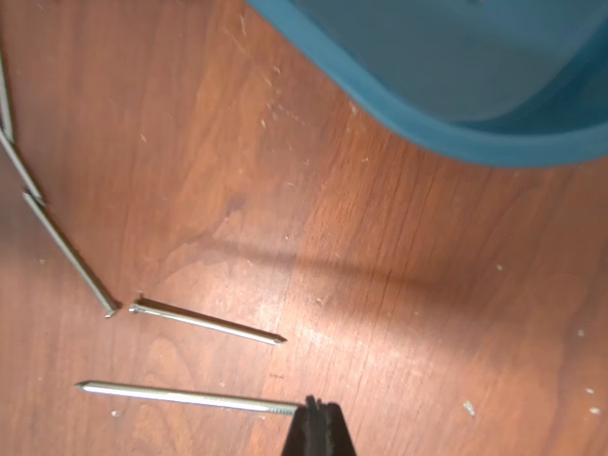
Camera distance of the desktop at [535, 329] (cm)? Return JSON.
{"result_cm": 13.4}

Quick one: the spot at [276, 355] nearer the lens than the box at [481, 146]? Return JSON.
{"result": false}

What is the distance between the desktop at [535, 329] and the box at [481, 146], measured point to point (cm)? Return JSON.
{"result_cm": 10.1}

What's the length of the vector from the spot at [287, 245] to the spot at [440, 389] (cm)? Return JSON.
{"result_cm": 8.8}

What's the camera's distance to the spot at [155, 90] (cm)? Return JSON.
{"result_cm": 15.6}

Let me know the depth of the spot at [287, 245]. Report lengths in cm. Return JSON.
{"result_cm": 15.2}

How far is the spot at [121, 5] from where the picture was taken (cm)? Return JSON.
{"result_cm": 15.4}

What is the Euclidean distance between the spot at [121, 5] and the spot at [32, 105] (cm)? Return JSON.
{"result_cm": 6.3}

